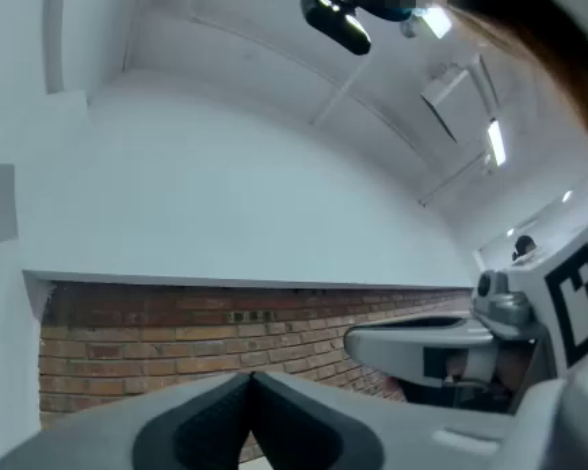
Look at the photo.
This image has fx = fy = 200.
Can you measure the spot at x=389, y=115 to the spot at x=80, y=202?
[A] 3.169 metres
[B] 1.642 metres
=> [A] 3.169 metres
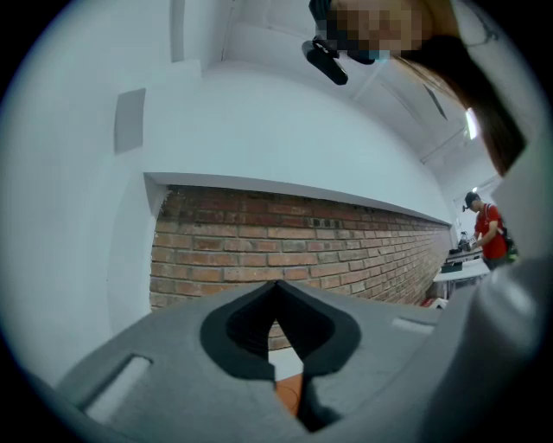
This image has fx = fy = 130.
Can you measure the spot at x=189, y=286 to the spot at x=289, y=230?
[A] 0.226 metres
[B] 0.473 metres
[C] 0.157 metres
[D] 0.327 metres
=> [B] 0.473 metres
